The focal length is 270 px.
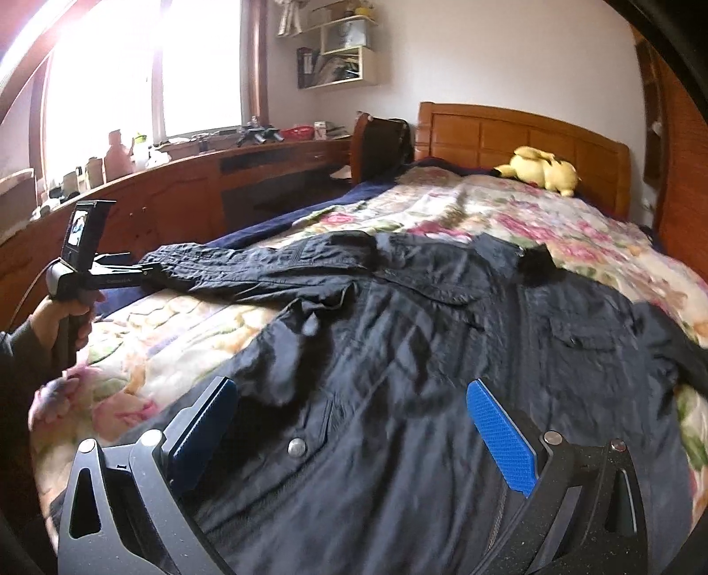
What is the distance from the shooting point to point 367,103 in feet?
5.364

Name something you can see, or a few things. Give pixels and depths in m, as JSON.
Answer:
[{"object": "yellow plush toy", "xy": [540, 170], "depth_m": 1.033}, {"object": "floral bedspread", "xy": [487, 207], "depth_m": 0.836}, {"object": "wooden headboard", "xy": [522, 132], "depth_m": 1.181}, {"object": "dark bag", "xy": [380, 142], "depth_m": 1.181}, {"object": "dark navy jacket", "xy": [443, 353], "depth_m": 0.250}]

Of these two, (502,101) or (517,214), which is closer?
(517,214)

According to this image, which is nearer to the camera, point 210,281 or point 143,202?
point 210,281

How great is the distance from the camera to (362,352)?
0.834 ft

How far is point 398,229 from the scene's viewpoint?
0.632 m

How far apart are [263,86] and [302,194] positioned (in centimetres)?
80.2

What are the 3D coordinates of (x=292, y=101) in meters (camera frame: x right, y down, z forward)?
(-0.435, -1.381, 1.556)

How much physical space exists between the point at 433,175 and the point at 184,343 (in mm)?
1314

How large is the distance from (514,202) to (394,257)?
83.5cm

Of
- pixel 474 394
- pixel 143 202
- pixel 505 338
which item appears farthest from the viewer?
pixel 143 202

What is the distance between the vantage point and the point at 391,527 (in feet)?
0.377

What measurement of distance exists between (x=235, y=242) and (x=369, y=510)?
58.7cm

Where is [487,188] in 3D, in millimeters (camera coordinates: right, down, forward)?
(589, -489, 1066)

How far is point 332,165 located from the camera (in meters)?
1.581

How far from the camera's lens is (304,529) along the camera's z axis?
115 mm

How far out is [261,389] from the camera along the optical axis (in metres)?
0.204

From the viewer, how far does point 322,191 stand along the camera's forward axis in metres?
1.401
